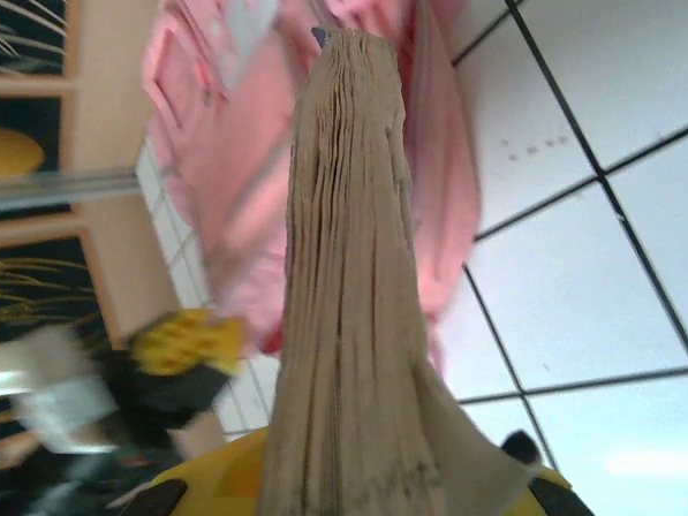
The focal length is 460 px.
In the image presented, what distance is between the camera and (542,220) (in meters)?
0.250

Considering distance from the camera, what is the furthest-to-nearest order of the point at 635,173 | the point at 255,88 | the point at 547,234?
the point at 255,88 → the point at 547,234 → the point at 635,173

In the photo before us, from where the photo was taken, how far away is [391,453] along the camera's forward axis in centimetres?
6.2

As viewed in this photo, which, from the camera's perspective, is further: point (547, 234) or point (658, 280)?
point (547, 234)

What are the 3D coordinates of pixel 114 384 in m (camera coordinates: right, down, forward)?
(-0.137, 0.075, 0.269)

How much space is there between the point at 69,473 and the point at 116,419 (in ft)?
0.150

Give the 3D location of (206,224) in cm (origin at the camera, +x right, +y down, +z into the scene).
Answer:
(-12.9, -3.2, 42.9)

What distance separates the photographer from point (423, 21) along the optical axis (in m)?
0.257

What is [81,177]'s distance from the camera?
2.755ft

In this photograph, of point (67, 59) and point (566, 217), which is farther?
point (67, 59)

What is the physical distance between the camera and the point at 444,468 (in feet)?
0.197

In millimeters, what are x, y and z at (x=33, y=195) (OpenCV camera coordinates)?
(-548, -111, 795)

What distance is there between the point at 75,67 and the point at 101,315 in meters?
0.411

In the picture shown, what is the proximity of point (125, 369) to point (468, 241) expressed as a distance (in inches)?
8.91

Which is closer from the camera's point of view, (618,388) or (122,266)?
(618,388)

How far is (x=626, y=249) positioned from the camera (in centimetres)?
22.0

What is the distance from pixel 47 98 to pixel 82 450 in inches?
22.79

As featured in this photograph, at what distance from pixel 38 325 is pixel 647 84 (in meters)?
0.864

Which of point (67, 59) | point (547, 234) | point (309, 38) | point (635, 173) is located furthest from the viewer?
point (67, 59)

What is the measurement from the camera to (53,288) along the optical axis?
0.778m

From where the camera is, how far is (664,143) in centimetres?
20.0

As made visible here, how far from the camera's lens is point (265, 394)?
23.32 inches

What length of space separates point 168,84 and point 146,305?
48.0 cm
